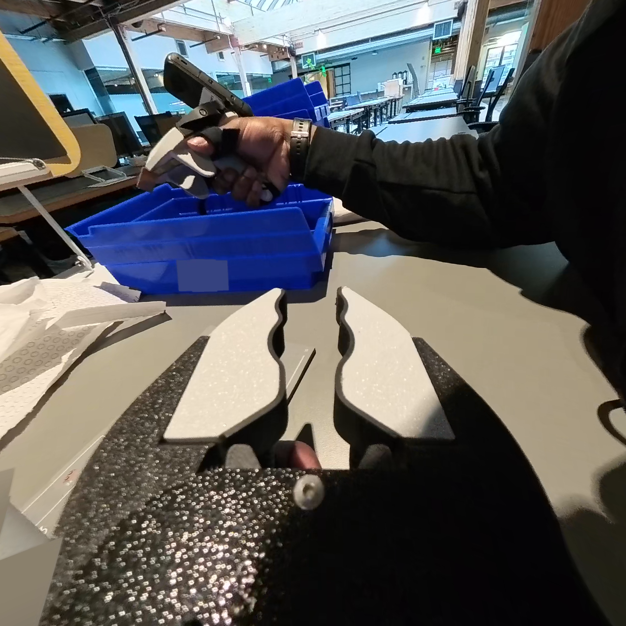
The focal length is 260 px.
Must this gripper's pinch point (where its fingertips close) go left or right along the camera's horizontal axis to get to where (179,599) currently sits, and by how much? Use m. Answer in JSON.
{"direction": "left", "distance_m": 0.018}

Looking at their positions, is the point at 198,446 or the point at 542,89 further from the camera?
the point at 542,89

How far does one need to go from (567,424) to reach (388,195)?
0.28 meters

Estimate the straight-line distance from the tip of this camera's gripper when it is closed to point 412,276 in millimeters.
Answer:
219

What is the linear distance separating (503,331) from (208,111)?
389mm

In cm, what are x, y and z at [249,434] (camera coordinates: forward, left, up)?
(6.6, 1.6, -3.1)

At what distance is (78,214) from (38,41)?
685.6 centimetres

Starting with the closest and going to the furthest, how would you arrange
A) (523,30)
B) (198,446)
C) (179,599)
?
(179,599) → (198,446) → (523,30)

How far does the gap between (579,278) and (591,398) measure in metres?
0.17

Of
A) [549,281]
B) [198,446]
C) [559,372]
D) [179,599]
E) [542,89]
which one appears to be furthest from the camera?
[549,281]

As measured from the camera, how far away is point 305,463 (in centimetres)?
15.8

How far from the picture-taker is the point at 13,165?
34.6cm

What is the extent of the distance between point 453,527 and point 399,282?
0.956 feet

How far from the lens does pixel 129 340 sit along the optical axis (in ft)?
0.96

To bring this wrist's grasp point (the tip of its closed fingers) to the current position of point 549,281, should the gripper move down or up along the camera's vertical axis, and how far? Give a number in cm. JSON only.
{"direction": "up", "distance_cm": 2.3}

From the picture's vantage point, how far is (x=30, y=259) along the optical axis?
1469 millimetres

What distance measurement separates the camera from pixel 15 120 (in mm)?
359

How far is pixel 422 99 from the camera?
13.587ft

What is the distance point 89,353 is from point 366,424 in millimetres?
334

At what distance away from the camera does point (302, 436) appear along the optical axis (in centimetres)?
18.2

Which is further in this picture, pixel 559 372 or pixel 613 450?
pixel 559 372

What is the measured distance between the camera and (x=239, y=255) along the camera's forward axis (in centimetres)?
30.0

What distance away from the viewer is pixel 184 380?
0.249 feet

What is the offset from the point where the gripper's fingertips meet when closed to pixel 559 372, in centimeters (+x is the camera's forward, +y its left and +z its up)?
(5.3, -18.4, -5.5)

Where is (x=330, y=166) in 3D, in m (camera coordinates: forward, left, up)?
(0.328, -0.022, 0.183)

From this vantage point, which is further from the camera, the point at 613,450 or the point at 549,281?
the point at 549,281

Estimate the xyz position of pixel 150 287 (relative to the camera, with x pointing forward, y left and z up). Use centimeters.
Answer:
(35.4, 21.9, 3.5)
